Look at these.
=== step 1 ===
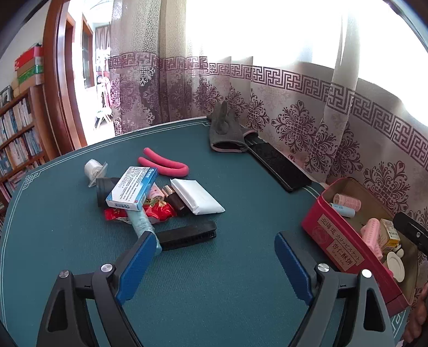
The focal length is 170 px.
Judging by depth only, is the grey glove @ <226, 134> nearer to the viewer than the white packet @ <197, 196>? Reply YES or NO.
NO.
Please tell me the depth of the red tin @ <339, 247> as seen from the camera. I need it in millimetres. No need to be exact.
About 162 mm.
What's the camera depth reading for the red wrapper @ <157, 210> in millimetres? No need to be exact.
About 226 mm.
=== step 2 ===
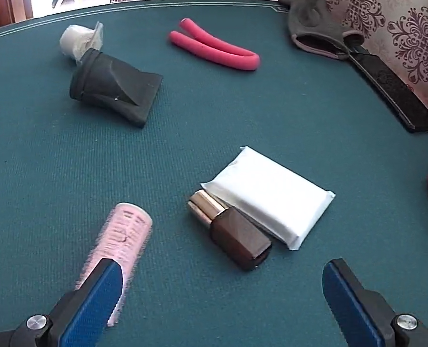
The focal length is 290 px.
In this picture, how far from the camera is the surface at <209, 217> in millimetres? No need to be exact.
About 182 mm.
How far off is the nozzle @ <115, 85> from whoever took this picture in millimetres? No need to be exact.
About 231 mm.
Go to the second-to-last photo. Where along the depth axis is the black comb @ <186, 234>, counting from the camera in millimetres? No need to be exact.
About 196 mm.
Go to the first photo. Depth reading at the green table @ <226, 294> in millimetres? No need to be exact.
About 159 mm.
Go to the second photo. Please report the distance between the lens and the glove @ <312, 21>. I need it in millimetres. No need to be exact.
About 391 mm.
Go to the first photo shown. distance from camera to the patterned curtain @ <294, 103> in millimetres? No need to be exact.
About 368 mm.
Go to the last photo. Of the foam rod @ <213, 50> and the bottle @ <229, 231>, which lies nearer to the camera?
The bottle.
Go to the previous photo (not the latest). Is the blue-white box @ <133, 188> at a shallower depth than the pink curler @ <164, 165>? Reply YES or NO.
YES.
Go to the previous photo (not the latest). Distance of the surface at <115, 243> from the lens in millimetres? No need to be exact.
About 199 mm.
